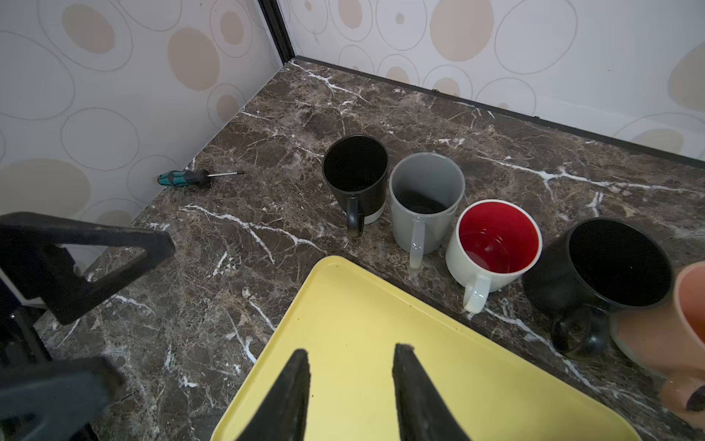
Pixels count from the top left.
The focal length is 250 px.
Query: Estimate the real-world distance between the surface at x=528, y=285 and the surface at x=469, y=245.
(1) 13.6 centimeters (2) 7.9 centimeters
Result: (2) 7.9 centimeters
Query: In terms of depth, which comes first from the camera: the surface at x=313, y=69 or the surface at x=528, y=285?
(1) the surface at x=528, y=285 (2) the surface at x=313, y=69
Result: (1) the surface at x=528, y=285
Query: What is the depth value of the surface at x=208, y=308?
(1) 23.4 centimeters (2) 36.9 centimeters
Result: (2) 36.9 centimeters
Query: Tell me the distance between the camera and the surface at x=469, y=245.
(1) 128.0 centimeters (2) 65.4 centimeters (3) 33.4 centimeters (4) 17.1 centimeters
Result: (3) 33.4 centimeters
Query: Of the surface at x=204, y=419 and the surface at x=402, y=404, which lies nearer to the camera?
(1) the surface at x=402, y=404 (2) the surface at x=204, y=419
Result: (1) the surface at x=402, y=404
